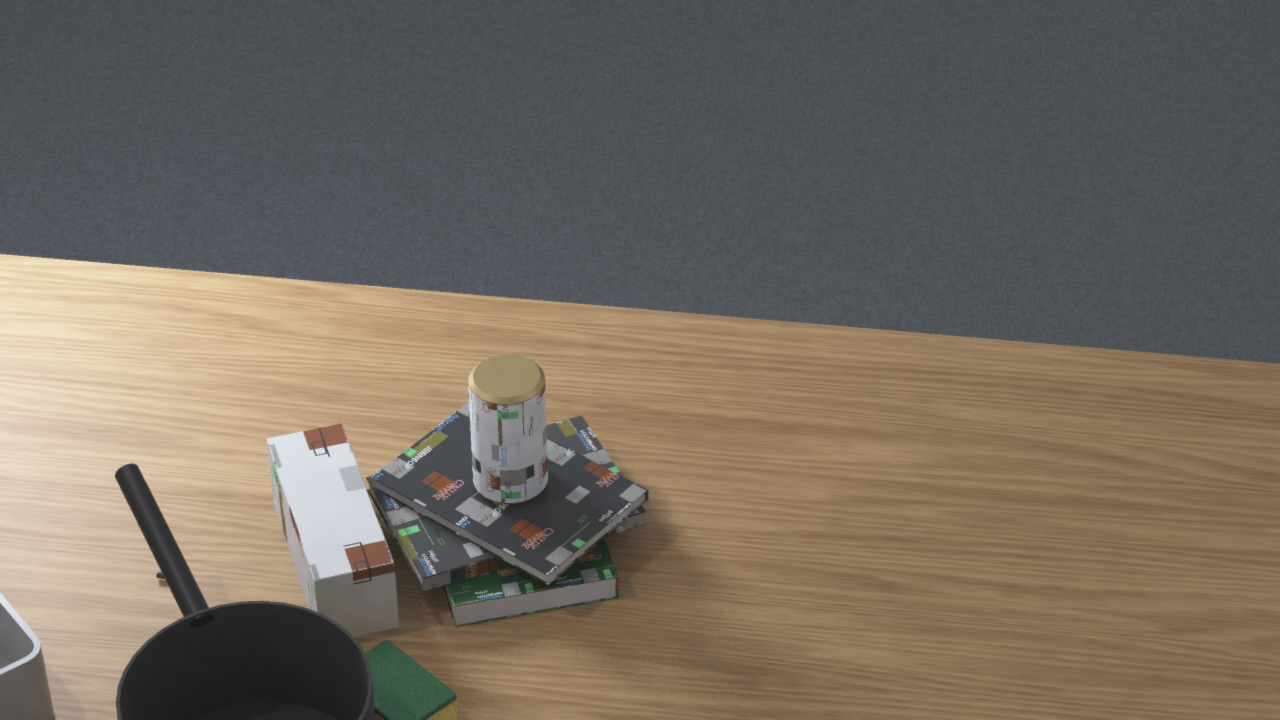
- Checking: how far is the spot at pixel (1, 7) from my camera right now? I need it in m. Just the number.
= 4.85
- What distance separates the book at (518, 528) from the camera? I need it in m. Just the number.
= 2.39
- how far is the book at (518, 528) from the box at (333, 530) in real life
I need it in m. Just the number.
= 0.16
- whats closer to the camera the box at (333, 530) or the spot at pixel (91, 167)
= box at (333, 530)
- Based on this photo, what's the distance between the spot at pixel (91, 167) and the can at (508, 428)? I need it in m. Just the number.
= 2.29
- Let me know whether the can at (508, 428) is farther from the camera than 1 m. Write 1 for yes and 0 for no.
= 1
